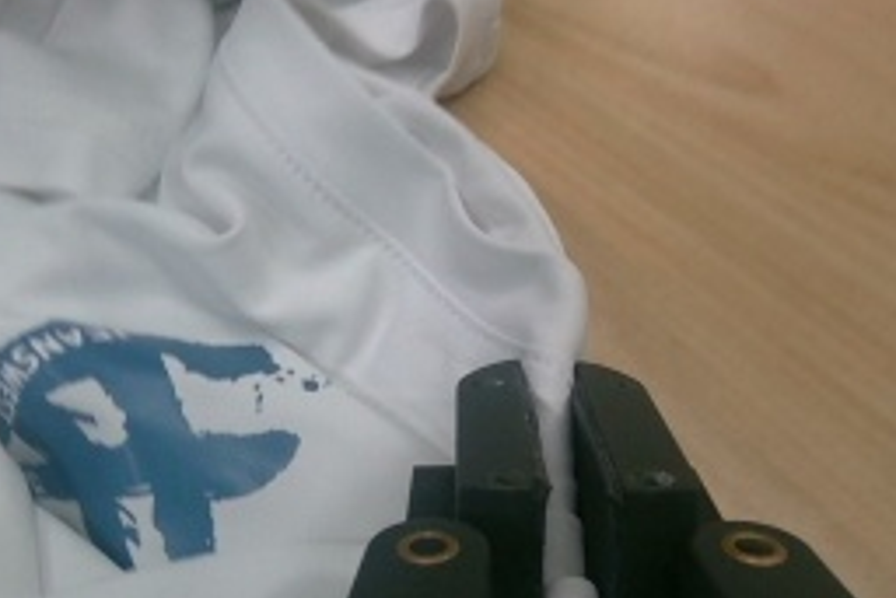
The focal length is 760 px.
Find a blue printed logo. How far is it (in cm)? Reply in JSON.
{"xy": [124, 410], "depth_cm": 9.8}
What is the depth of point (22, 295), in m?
0.112
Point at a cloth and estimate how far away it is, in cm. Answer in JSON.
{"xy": [145, 257], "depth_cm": 11.4}
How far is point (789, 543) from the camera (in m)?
0.069
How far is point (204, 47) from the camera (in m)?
0.150
